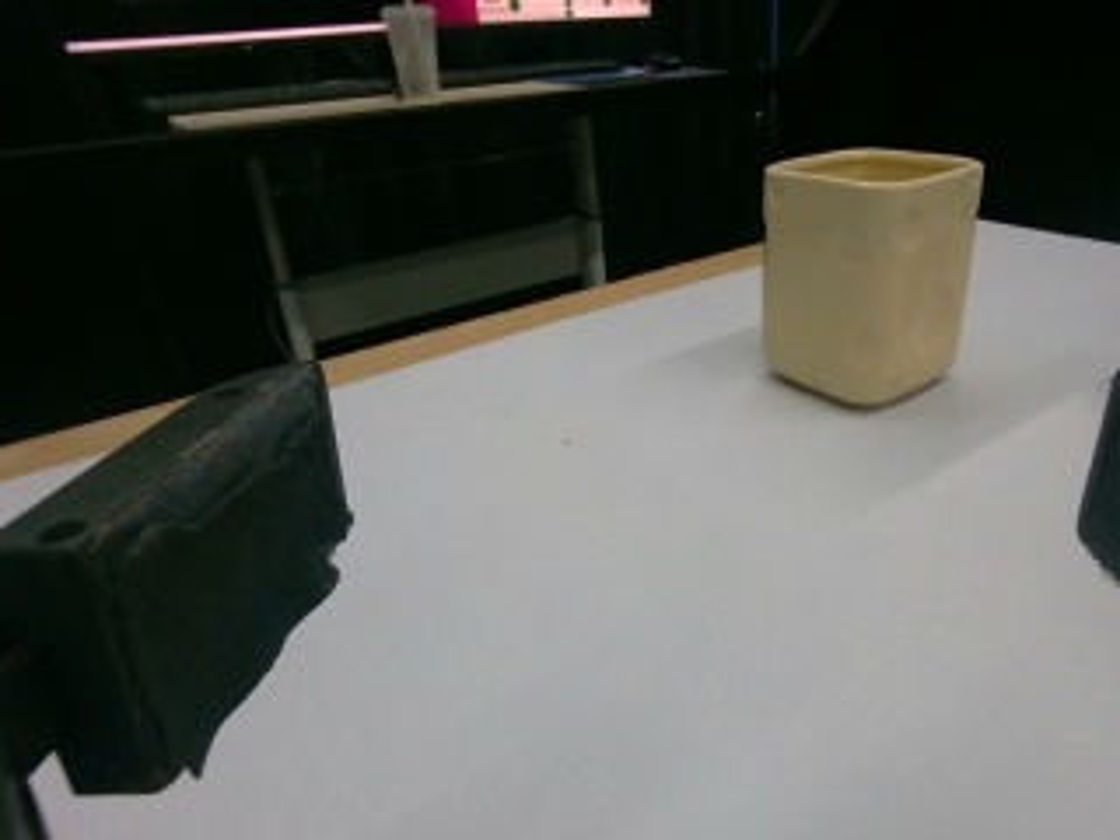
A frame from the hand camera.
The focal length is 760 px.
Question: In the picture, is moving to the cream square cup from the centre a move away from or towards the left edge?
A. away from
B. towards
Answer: A

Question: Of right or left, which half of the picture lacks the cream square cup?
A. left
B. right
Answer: A

